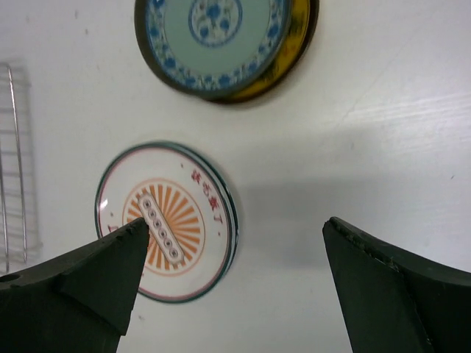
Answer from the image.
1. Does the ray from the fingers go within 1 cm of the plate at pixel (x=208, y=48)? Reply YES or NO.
NO
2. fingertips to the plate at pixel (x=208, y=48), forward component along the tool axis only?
About 19.0 cm, forward only.
